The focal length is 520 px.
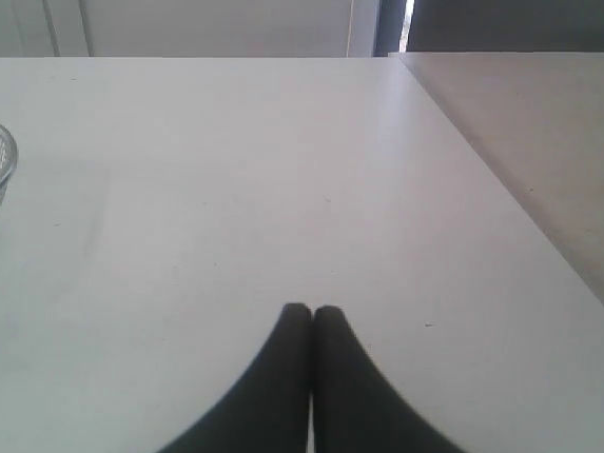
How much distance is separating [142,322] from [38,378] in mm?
60

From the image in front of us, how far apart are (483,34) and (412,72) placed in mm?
464

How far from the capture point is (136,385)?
0.285 m

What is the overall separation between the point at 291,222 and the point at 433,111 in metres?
0.263

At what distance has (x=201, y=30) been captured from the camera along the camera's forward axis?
1.014m

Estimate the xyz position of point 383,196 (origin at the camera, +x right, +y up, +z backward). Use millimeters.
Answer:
(68, 25, -435)

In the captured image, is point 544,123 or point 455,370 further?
point 544,123

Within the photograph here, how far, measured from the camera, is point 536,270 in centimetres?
36.4

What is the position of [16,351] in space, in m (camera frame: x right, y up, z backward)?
(-0.160, -0.070, -0.301)

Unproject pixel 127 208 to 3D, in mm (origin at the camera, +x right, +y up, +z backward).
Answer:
(-138, 15, -413)

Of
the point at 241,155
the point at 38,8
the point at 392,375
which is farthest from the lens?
the point at 38,8

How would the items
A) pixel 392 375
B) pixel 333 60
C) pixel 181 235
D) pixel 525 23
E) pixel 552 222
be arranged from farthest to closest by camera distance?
1. pixel 525 23
2. pixel 333 60
3. pixel 552 222
4. pixel 181 235
5. pixel 392 375

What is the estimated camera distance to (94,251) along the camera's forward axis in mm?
371

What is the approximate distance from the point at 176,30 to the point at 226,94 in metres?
0.499

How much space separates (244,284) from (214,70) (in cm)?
39.5

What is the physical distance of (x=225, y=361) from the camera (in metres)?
0.298

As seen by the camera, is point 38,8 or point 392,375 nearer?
point 392,375

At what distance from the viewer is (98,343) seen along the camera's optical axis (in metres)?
0.307

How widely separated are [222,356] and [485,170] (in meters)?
0.300

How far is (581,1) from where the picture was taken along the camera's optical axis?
1.027m

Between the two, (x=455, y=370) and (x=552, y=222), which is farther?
(x=552, y=222)

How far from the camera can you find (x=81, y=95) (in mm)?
578

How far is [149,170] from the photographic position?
458mm
